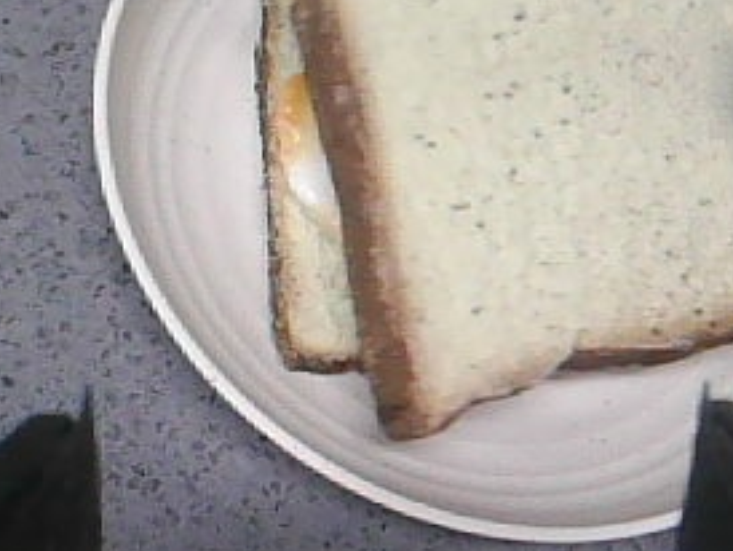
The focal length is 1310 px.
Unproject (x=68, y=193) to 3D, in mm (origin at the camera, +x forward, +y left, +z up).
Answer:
(310, 70, 19)

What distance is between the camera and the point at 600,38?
313 mm

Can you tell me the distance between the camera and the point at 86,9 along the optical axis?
0.331 metres

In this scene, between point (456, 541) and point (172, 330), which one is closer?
point (172, 330)

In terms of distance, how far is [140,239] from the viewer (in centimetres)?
28.6

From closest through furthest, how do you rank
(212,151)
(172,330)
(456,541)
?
(172,330)
(456,541)
(212,151)

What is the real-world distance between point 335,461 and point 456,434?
0.119ft

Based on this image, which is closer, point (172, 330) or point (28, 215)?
point (172, 330)

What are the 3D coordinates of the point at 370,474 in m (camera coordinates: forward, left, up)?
(0.285, -0.001, -0.043)

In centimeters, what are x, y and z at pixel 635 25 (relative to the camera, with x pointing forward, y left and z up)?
(31.8, -6.6, 6.1)

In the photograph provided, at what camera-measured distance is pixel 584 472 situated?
305 mm

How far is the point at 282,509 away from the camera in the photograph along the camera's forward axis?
0.959 ft

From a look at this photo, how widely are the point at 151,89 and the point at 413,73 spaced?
6.4 cm

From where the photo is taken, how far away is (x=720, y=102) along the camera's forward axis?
0.318 metres

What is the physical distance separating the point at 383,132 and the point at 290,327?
48mm

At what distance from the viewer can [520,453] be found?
1.004 ft

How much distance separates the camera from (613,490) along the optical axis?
300 mm

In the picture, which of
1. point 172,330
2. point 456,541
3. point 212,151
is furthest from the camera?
point 212,151

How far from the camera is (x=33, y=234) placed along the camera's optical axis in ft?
0.997

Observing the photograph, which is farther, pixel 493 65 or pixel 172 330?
pixel 493 65

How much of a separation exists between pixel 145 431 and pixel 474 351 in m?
0.075

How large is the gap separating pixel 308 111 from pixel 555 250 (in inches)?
2.58

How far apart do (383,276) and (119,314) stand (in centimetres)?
6.5
